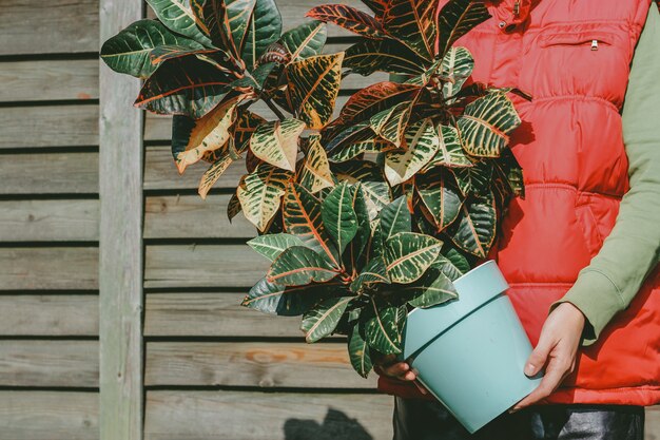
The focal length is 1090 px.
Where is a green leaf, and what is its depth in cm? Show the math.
Location: (141, 48)
Edge pixels: (101, 58), (196, 41)
Size in pixels = sqrt((196 - 101)^2 + (58 - 41)^2) = 97 px
True size ≈ 15.1 cm
Depth = focal length * true size / size in pixels = 1090 * 15.1 / 97 = 169.7 cm
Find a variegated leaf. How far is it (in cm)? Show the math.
Location: (308, 223)
Edge pixels: (287, 187), (335, 267)
Size in pixels = sqrt((335 - 287)^2 + (267 - 187)^2) = 93 px
True size ≈ 14.6 cm
Depth = focal length * true size / size in pixels = 1090 * 14.6 / 93 = 171.1 cm
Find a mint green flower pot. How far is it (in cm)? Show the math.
Location: (472, 349)
Edge pixels: (466, 273), (477, 429)
Size in pixels = sqrt((477 - 466)^2 + (429 - 273)^2) = 156 px
True size ≈ 23.4 cm
Depth = focal length * true size / size in pixels = 1090 * 23.4 / 156 = 163.5 cm
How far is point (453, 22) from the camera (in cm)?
168.2
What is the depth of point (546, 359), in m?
1.615
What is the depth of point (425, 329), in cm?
164.0
